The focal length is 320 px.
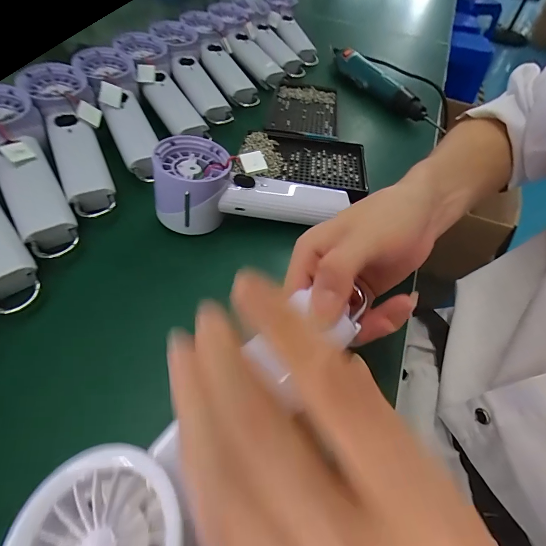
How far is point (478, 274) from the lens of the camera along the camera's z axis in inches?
13.44

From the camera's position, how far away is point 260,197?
28.3 centimetres

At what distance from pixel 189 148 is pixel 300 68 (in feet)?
1.20

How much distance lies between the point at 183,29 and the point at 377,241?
454 millimetres

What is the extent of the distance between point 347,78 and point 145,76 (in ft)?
1.02

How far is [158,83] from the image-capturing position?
15.24 inches

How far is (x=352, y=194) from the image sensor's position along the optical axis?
1.056 ft

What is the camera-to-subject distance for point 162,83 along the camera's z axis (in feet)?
1.28

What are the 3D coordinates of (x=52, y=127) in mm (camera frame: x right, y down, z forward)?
(-214, -141, 314)

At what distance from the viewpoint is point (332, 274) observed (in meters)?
0.17

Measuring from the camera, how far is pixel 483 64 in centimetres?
199.7

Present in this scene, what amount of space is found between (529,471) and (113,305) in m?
0.32

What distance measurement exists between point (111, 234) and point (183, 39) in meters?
0.32

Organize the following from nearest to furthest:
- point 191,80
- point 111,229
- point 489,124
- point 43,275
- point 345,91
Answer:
point 43,275, point 111,229, point 489,124, point 191,80, point 345,91

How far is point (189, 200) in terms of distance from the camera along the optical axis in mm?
259

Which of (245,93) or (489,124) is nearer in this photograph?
(489,124)

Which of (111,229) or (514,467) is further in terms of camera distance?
(111,229)

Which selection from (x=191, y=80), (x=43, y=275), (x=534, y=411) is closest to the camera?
(x=534, y=411)

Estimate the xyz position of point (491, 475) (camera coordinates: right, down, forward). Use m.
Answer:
(0.152, 0.141, 0.227)

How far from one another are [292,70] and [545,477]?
0.58m

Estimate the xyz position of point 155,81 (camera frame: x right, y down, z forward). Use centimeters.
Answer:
(-14.2, -23.1, 39.2)

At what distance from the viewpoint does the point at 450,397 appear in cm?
27.8

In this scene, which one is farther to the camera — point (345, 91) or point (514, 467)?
point (345, 91)
